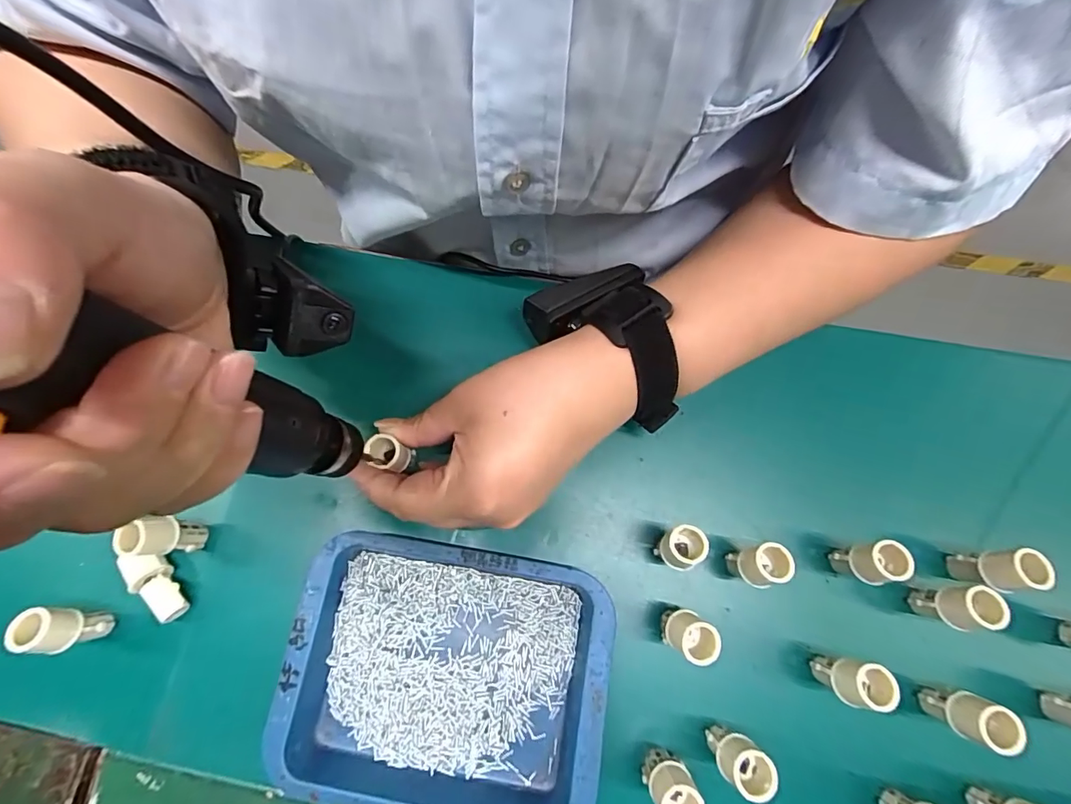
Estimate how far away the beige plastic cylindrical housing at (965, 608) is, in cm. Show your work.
Edges: (909, 607), (1009, 607)
True size ≈ 5.0 cm
Size in pixels = 1009 - 909 = 100 px
Focal length ≈ 470 px
Depth = focal length * true size / size in pixels = 470 * 5.0 / 100 = 23.5 cm
